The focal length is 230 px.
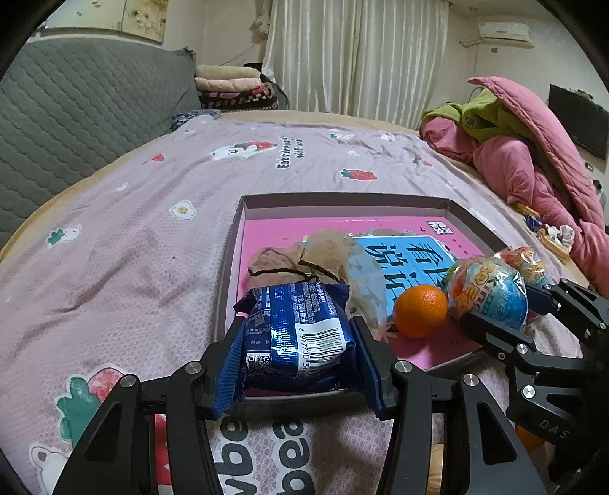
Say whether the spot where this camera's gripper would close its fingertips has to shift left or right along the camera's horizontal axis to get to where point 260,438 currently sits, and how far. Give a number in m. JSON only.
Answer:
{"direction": "left", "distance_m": 0.021}

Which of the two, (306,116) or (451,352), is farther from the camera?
(306,116)

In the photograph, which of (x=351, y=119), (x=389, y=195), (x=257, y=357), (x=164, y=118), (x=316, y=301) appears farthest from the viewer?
(x=351, y=119)

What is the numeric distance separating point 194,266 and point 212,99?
1.79 meters

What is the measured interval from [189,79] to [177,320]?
1685 millimetres

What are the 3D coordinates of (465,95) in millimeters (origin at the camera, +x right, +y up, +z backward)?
(2224, 2232, -1968)

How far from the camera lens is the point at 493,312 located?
0.10 metres

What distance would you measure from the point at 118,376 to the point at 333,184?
37.8 centimetres

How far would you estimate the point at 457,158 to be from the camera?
0.71m

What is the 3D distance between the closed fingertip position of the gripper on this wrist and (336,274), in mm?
39

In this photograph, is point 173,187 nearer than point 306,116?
Yes

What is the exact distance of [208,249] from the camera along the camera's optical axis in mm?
223

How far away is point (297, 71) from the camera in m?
1.95

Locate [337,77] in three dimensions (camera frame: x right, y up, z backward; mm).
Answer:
(404, 2027, -1982)

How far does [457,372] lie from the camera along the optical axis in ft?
0.40

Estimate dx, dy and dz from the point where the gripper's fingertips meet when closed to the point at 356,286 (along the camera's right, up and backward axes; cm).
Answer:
(3.6, 1.9, -1.7)

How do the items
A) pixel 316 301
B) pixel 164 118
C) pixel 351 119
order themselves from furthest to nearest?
pixel 351 119
pixel 164 118
pixel 316 301

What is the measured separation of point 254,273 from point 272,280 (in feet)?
0.06

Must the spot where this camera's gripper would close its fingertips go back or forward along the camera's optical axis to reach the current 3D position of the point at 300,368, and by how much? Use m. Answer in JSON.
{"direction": "back", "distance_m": 0.041}

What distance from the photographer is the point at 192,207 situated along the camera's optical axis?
27.6cm

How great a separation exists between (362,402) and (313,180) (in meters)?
0.34

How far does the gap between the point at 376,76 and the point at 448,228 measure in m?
2.72

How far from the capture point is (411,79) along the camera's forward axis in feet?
6.37

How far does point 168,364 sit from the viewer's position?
12.5cm

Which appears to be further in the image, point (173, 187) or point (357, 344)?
point (173, 187)

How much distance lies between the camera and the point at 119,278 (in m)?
0.18

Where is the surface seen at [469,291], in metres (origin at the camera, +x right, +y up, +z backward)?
(0.104, -0.019, -0.117)
